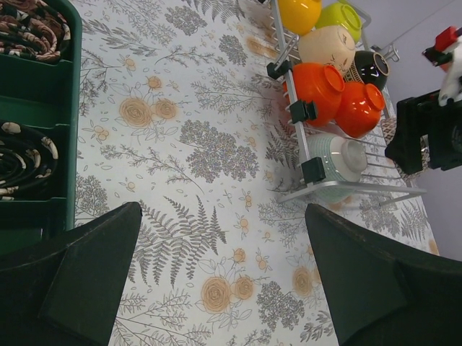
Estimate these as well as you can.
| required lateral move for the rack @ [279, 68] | Right. |
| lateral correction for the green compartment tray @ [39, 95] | Left. |
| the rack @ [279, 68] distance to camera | 17.2 in. |
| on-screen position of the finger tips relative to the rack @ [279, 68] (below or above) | Below. |
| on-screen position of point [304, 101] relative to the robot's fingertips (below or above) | Above. |
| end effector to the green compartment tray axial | 6.0 in. |
